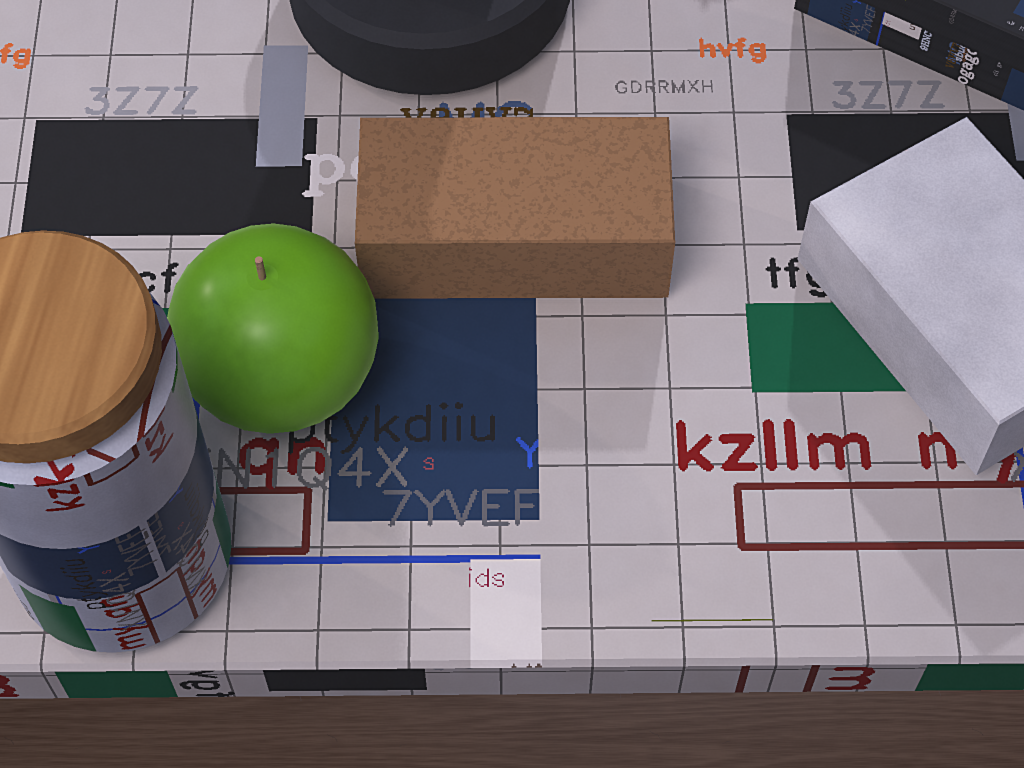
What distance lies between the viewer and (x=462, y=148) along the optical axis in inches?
27.24

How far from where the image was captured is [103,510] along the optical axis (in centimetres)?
55.0

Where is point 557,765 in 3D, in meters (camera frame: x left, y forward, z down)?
(-0.032, 1.392, 0.268)

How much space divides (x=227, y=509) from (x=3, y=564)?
0.291 ft

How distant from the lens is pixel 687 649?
0.64 m

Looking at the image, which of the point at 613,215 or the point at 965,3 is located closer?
the point at 613,215

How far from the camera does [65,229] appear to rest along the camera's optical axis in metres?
0.72

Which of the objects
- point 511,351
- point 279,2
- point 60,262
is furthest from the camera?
point 279,2

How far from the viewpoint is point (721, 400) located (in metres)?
0.69

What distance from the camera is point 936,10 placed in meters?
0.73

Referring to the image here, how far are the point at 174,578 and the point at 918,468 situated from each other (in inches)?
9.92

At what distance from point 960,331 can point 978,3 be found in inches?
5.55

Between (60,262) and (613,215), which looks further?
(613,215)

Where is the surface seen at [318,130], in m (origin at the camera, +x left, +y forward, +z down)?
(0.072, 0.742, -0.095)

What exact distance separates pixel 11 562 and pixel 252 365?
0.10 m

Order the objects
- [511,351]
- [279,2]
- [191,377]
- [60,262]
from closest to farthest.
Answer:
[60,262], [191,377], [511,351], [279,2]

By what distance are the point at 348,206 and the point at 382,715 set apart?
2.458ft

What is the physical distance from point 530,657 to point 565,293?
0.448 ft

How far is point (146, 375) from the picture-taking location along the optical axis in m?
0.53

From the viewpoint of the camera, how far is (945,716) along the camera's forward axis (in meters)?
1.41

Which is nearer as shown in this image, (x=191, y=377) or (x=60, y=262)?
(x=60, y=262)

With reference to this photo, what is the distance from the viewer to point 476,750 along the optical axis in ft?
4.58

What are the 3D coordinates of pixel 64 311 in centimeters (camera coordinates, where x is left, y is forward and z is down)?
(12.0, 53.1, -1.9)
